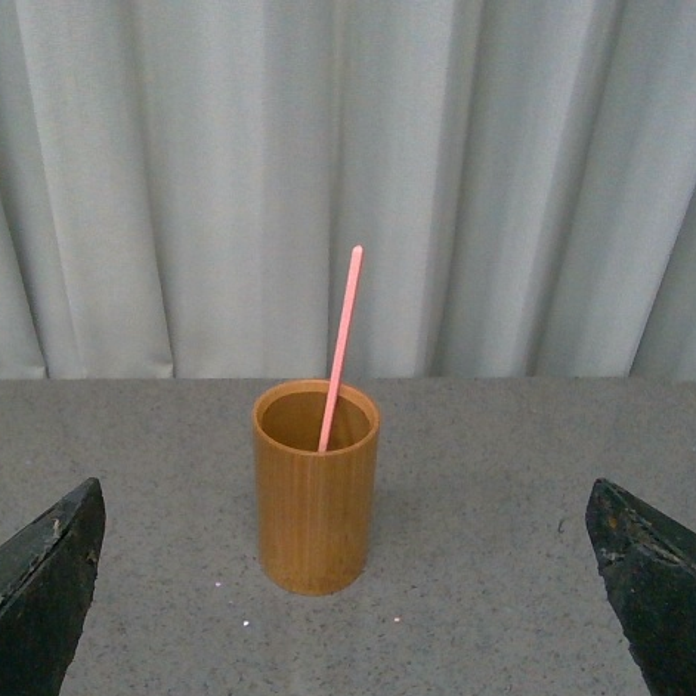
<question>Is the pink chopstick on the gripper's right or left side?</question>
<answer>right</answer>
<question>How far ahead along the tool axis is the pink chopstick from the TCP (cm)? Number only.</question>
<answer>30.7</answer>
